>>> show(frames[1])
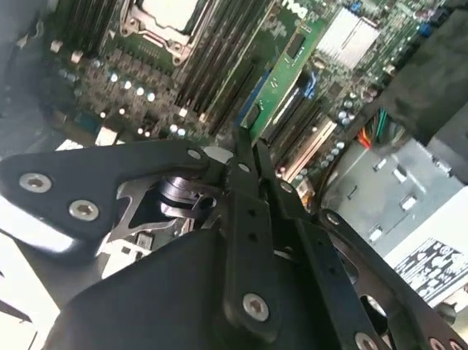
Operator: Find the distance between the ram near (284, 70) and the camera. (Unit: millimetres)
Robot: 156
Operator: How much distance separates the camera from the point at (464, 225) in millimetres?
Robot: 245
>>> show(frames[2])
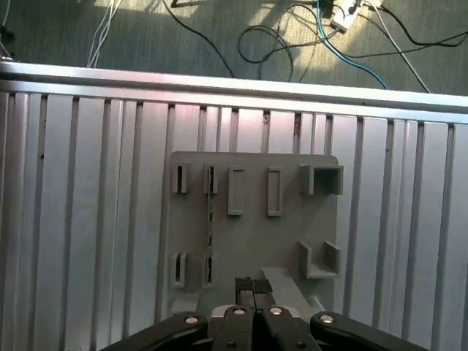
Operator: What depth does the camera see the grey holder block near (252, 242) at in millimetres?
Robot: 357
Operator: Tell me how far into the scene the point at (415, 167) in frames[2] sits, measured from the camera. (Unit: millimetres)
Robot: 370
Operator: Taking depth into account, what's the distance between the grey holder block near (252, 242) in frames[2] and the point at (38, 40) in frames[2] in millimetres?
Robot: 1337
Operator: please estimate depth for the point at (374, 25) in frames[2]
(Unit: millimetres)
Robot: 1195
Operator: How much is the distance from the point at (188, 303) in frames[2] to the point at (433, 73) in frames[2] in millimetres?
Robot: 1390
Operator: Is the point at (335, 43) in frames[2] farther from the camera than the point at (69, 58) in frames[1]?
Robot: Yep
